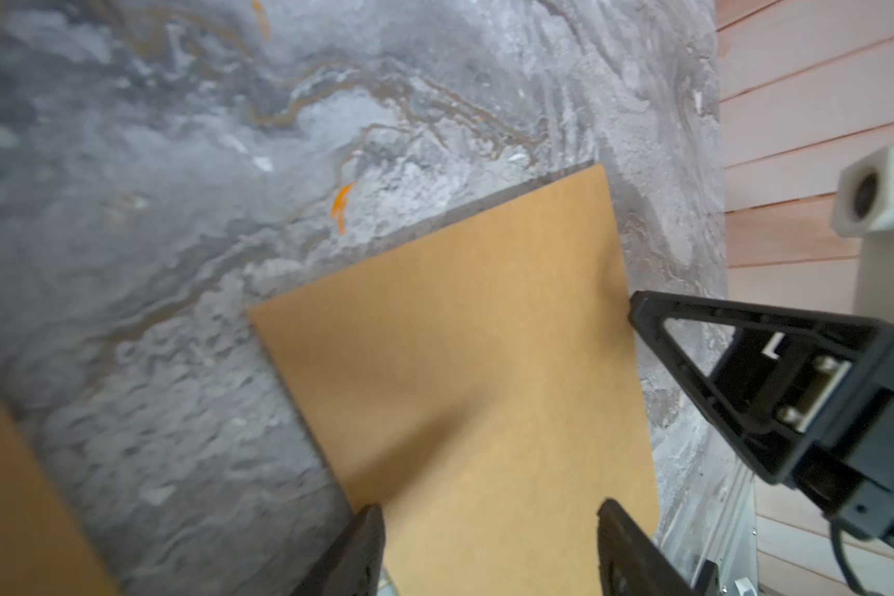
The move that takes the tool tip to the bag at (485, 351), in its own frame, is 0.2cm to the left, 2.2cm up and 4.5cm forward.
